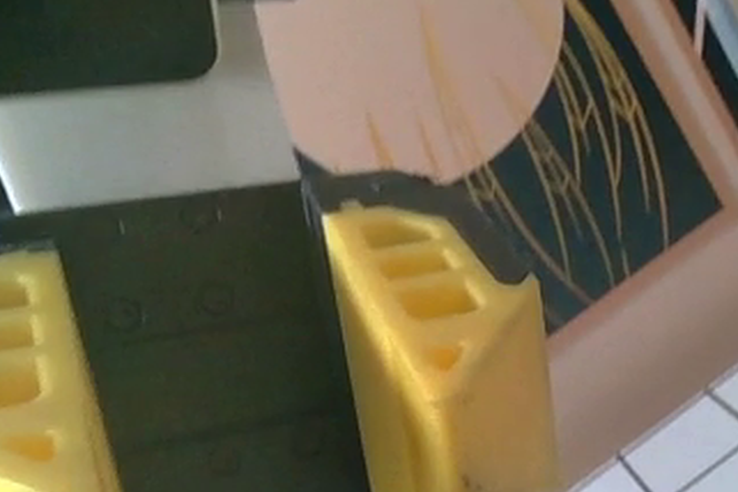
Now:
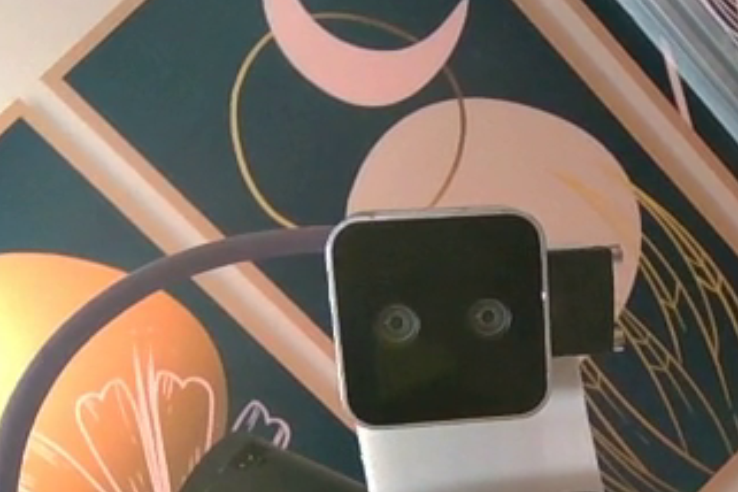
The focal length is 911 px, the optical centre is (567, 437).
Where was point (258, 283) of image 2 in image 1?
hidden
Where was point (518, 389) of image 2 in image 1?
moved
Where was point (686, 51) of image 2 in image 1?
out of view
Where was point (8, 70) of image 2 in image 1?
out of view
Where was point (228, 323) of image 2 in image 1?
hidden
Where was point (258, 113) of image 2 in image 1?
out of view
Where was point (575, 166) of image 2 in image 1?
out of view
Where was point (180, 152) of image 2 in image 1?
out of view
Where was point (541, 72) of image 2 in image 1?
out of view
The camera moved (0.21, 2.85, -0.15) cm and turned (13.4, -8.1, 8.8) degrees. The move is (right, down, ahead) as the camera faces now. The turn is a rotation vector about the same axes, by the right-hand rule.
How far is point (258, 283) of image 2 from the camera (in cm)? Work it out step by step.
Same point in image 1: hidden, so can't triangulate
Estimated depth ≈ 73.9 cm
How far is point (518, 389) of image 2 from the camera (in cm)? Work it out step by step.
Same point in image 1: it moved, so can't triangulate
Estimated depth ≈ 18.8 cm
